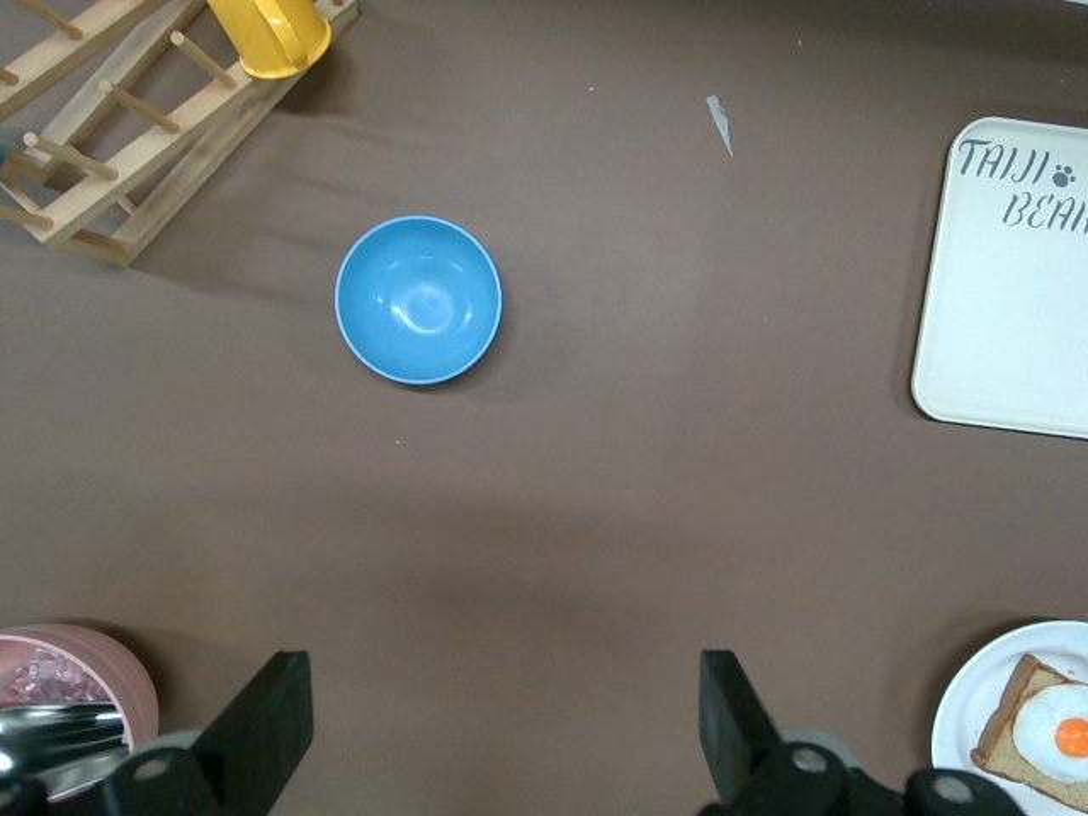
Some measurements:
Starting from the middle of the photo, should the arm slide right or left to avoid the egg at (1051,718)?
Left.

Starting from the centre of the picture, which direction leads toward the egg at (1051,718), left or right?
Right.

